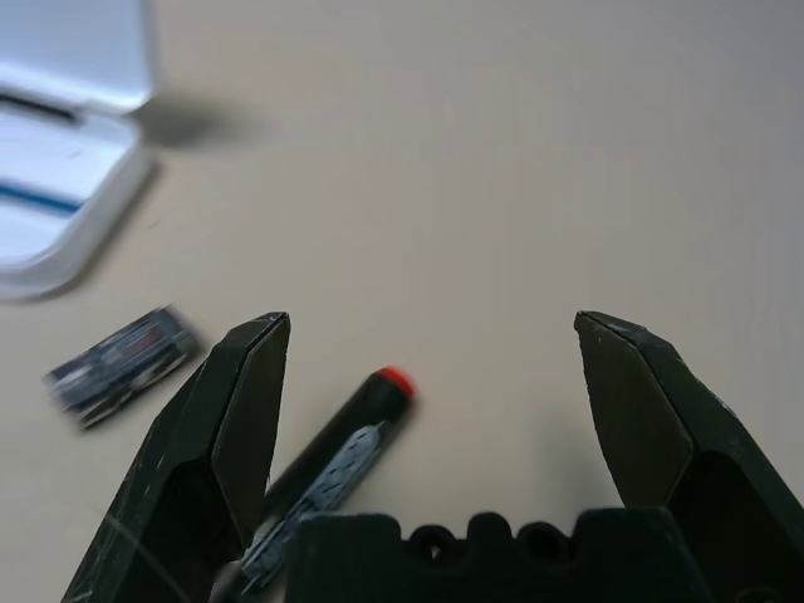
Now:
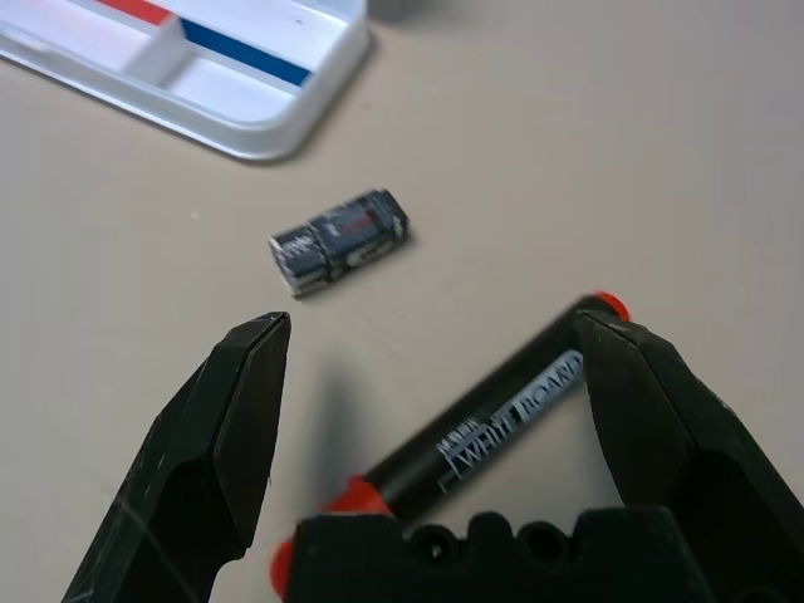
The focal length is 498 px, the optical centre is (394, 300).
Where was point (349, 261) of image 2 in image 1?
[135, 383]
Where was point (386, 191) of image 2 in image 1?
[170, 307]
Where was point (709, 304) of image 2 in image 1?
[483, 356]
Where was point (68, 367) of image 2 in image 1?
out of view
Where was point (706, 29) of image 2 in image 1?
[450, 128]
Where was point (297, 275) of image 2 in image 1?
[79, 408]
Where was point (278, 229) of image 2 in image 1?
[55, 365]
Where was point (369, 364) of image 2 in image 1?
hidden
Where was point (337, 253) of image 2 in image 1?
[121, 377]
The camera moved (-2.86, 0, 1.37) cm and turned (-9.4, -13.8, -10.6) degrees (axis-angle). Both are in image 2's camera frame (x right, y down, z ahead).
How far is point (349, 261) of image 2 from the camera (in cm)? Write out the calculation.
In image 1: (135, 383)
Lens distortion: small
Corrected for the turn = (135, 383) rotated by (9.4, 13.8, 10.6) degrees = (271, 263)
Shift in x = 271 - 349 = -78 px
Pixels from centre = 271 - 394 = -123 px
Depth = (focal length · move right - pixels from centre · move ahead) / shift = (498 · (-2.86) - (-123) · 1.37) / (-78) = (-1424.28 - (-168.51)) / (-78) = -1255.77 / (-78) = 16.1 cm
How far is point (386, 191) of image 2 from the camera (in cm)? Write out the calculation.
In image 1: (170, 307)
Lens distortion: small
Corrected for the turn = (170, 307) rotated by (9.4, 13.8, 10.6) degrees = (309, 199)
Shift in x = 309 - 386 = -77 px
Pixels from centre = 309 - 394 = -85 px
Depth = (focal length · move right - pixels from centre · move ahead) / shift = (498 · (-2.86) - (-85) · 1.37) / (-77) = (-1424.28 - (-116.45)) / (-77) = -1307.83 / (-77) = 17.0 cm
